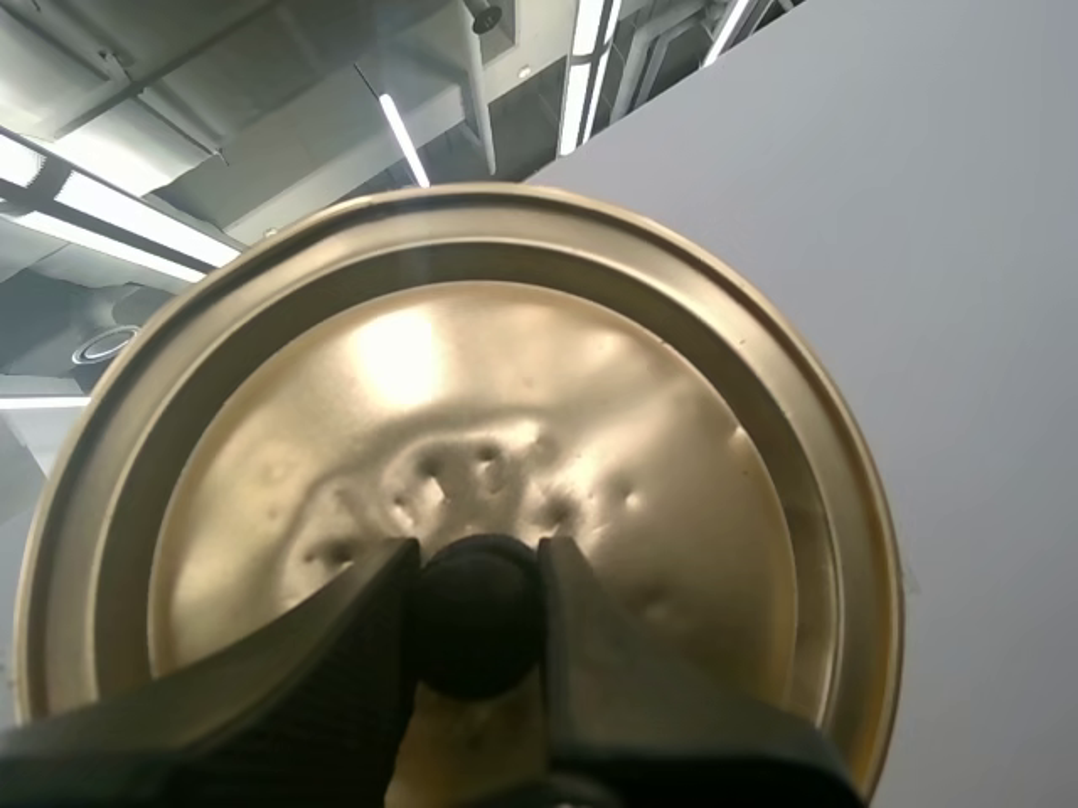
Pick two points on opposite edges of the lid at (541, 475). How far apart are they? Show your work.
Real size ≈ 16.1 cm
Edge pixels: (79, 434), (884, 506)
Size in the image = √((884 − 79)² + (506 − 434)²) = 808 px
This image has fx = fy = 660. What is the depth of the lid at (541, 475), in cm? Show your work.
Depth = focal length × real size / size in the image = 660 × 16.1 / 808 = 13.2 cm
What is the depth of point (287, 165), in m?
2.298
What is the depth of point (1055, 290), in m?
0.363
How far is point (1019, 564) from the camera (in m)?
0.365
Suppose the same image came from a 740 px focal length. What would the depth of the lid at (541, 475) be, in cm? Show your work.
Depth = focal length × real size / size in the image = 740 × 16.1 / 808 = 14.7 cm
